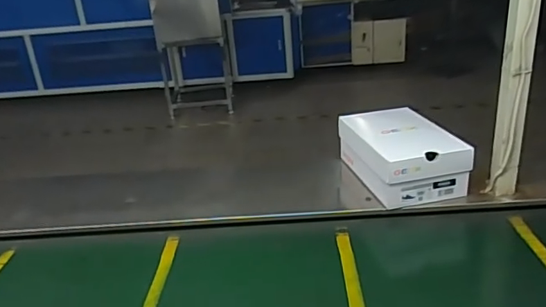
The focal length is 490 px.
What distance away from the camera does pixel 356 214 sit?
1011 mm

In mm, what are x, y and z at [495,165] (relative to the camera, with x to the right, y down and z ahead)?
(464, 25, 1016)

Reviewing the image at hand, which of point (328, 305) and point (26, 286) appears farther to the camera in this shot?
point (26, 286)

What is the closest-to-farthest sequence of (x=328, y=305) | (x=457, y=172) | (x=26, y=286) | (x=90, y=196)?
(x=328, y=305), (x=26, y=286), (x=457, y=172), (x=90, y=196)

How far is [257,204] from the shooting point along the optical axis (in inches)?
42.62

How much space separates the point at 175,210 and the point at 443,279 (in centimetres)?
61.8

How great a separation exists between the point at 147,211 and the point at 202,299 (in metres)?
0.310

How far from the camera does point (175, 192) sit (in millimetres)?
1154

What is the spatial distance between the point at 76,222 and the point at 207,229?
31.2cm

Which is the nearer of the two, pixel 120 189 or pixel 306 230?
pixel 306 230

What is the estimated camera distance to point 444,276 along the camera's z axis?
42.75 inches

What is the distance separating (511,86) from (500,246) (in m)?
0.349

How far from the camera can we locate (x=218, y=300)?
2.822 ft

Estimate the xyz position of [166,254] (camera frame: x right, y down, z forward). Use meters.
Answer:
(-0.212, 0.200, 0.967)

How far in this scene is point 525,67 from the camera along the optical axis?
0.917 metres

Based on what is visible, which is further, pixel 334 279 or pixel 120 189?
pixel 120 189

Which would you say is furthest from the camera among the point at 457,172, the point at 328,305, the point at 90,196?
the point at 90,196

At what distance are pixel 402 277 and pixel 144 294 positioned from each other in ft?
1.831

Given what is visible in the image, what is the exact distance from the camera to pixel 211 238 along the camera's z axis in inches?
39.26

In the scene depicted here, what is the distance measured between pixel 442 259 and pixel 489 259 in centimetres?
9.8

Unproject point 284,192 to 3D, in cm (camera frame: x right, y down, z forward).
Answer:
(2.7, 8.9, 112.0)

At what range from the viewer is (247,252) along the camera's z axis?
0.965 m

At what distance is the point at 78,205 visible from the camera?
45.00 inches
